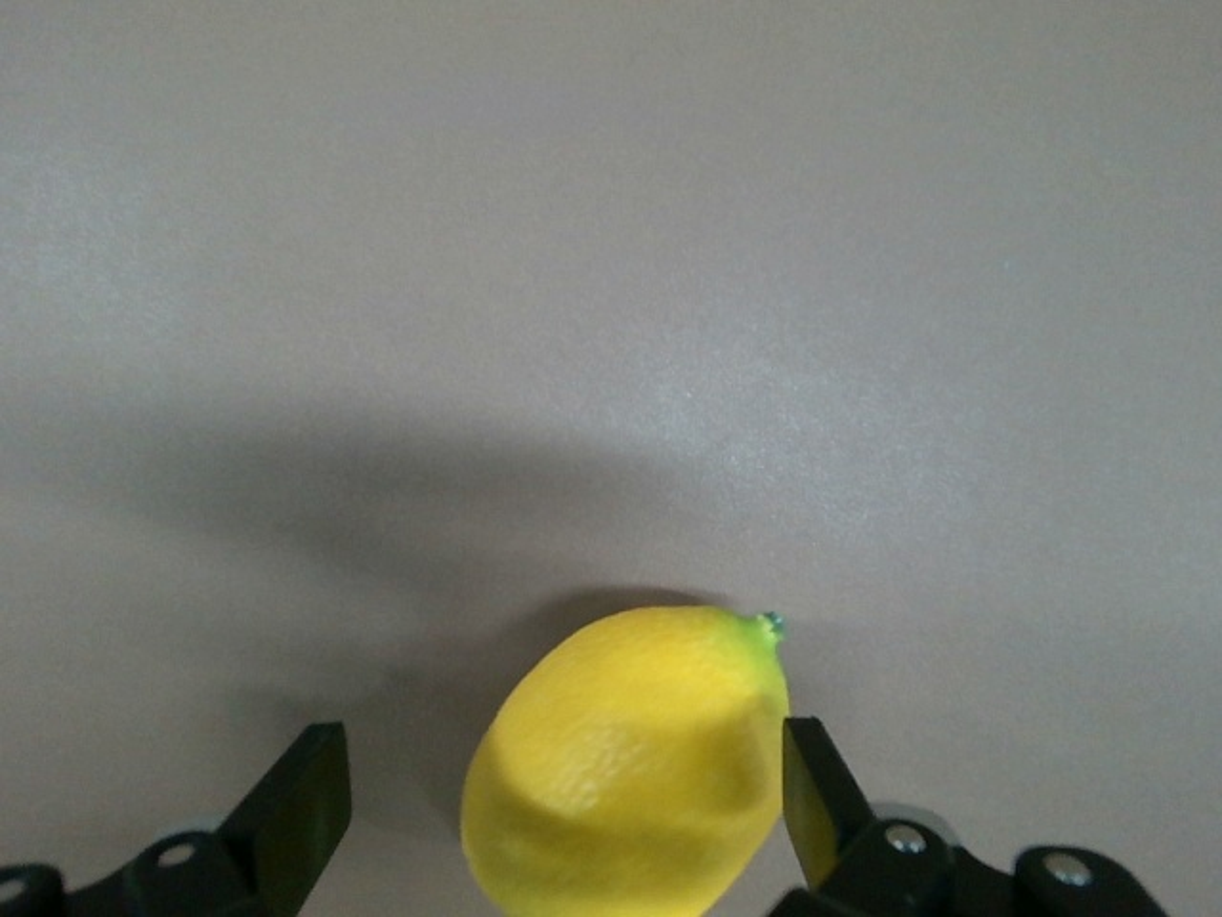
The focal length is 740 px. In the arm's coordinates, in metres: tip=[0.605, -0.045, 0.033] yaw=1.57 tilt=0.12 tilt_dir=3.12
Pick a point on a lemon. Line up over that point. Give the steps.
Lemon: pixel (621, 791)
Where the gripper would land: (567, 730)
Error right in the picture ≈ 0.011 m
Error up in the picture ≈ -0.004 m
Picture right, in the arm's axes = (cos(yaw), sin(yaw)) = (cos(1.57), sin(1.57)) = (0.001, 1.000)
Picture up, in the arm's axes = (-sin(yaw), cos(yaw)) = (-1.000, 0.001)
Move = error right × picture right + error up × picture up = 0.011 × (0.001, 1.000) + (-0.004) × (-1.000, 0.001) = (0.004, 0.011) m
New position = tip + move = (0.605, -0.045) + (0.004, 0.011) = (0.609, -0.034) m
Length of the move = √(0.004² + 0.011²) = 0.012 m
Lined up to begin with (within 0.02 m)? 0.012 < 0.02, so yes
